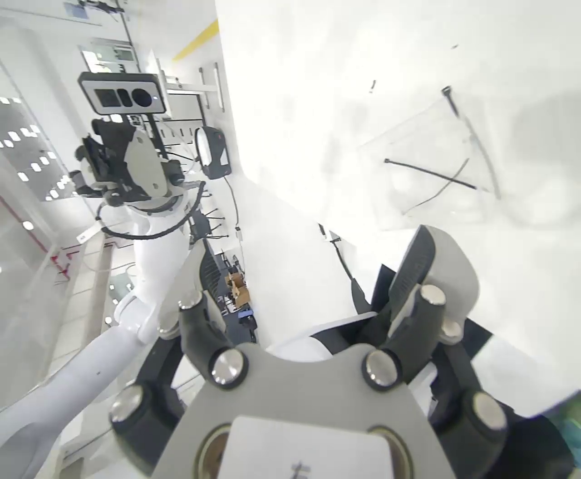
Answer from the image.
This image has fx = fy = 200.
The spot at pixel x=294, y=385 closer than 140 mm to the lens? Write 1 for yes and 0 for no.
1
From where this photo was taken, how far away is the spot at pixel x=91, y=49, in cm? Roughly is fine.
416 cm
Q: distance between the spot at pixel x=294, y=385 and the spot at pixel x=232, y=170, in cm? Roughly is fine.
325 cm
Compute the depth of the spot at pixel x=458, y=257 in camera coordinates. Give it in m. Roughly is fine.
0.08 m
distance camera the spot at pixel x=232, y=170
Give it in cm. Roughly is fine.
299 cm
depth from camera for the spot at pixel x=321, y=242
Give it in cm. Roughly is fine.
165 cm
